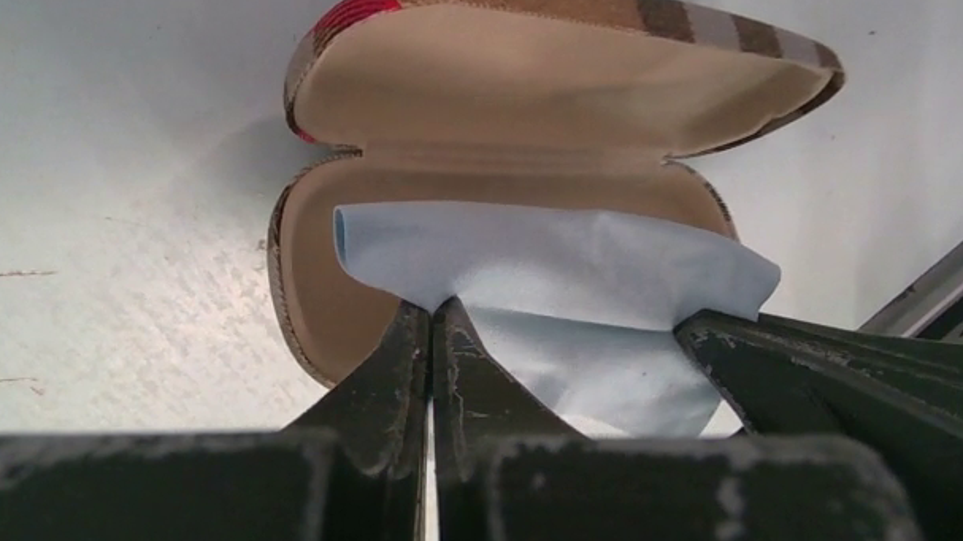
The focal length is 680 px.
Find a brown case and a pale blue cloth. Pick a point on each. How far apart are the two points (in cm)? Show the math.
Brown case: at (494, 88), depth ≈ 17.2 cm
Pale blue cloth: at (578, 283), depth ≈ 17.3 cm
Difference in the image plane ≈ 5.4 cm
Depth difference = 17.3 - 17.2 = 0.1 cm
Total distance = √(difference in the image plane² + depth difference²) = √(5.4² + 0.1²) = 5.4 cm
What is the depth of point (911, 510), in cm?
17.0
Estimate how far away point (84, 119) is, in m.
0.146
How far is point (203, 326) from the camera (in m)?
0.181
